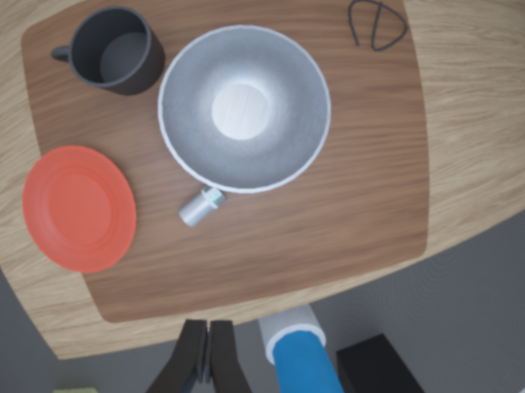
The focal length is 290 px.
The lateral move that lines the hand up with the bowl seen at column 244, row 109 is 2 centimeters right.
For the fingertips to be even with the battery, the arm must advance 20 centimeters.
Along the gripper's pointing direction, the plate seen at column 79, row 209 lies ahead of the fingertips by 21 centimeters.
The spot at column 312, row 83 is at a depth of 25 centimeters.
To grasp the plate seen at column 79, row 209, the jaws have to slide left.
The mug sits 30 centimeters from the gripper's fingertips.
